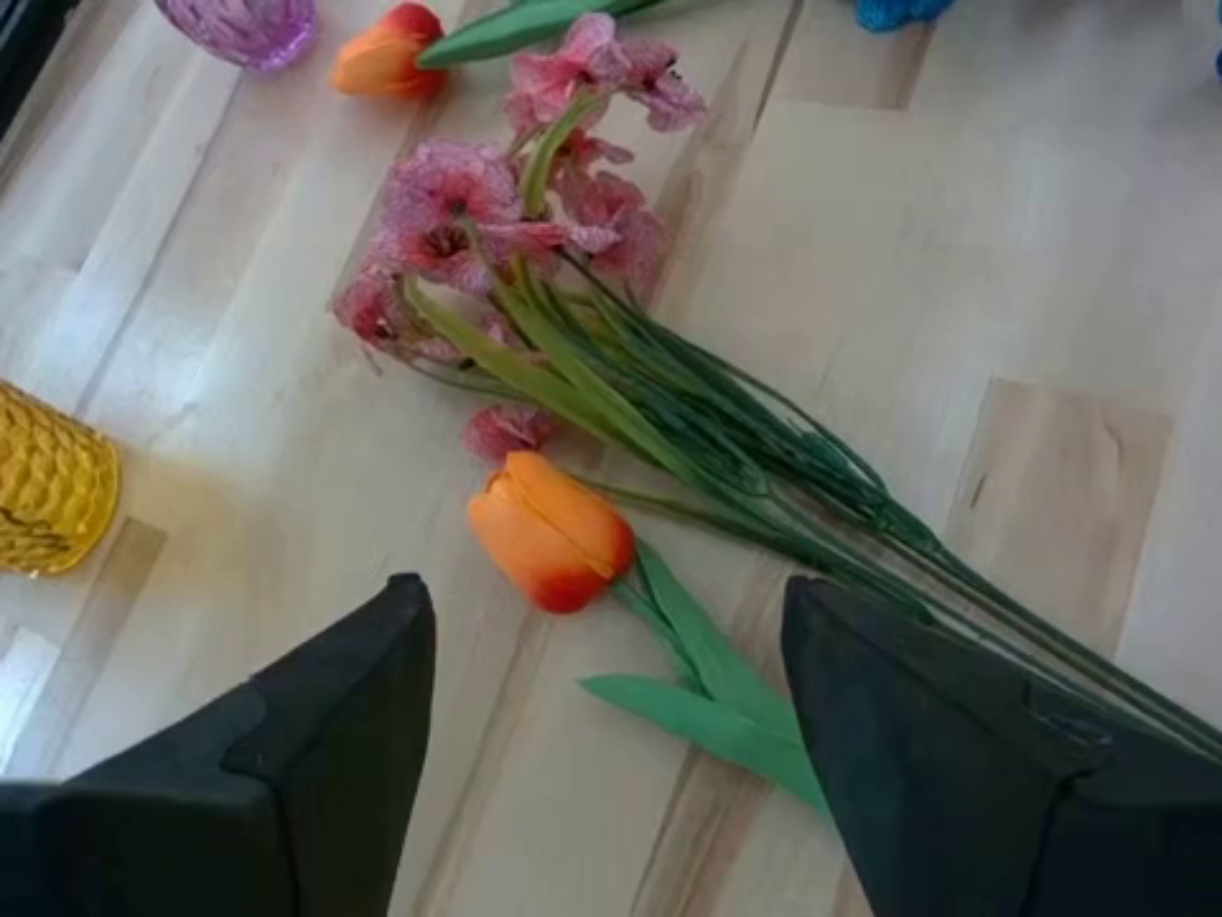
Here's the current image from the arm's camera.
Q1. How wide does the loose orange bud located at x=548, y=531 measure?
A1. About 0.043 meters

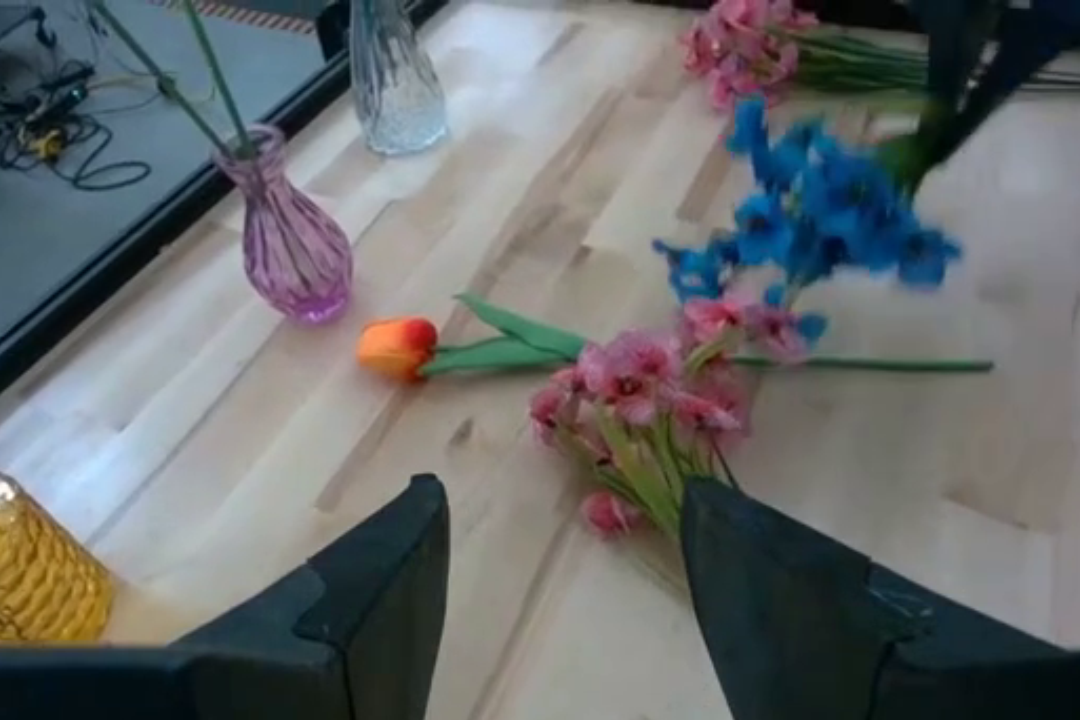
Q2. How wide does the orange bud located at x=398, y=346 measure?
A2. About 0.042 meters

